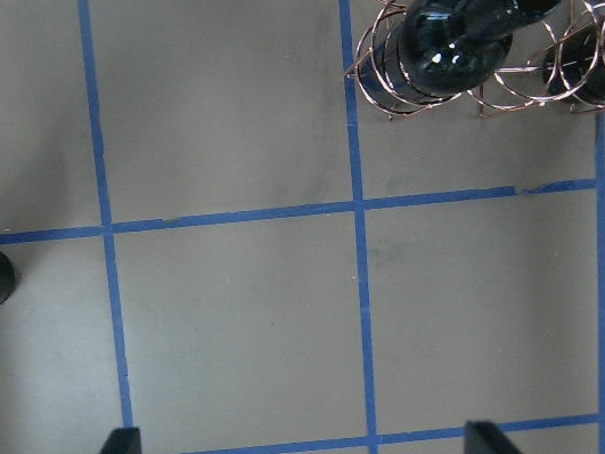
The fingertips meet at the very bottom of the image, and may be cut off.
fingertip advance needed to reach the bottle at (451, 41): 17 centimetres
the bottle at (451, 41) lateral displacement from the gripper axis: 10 centimetres right
Own-frame vertical end effector shift toward the bottle at (451, 41): up
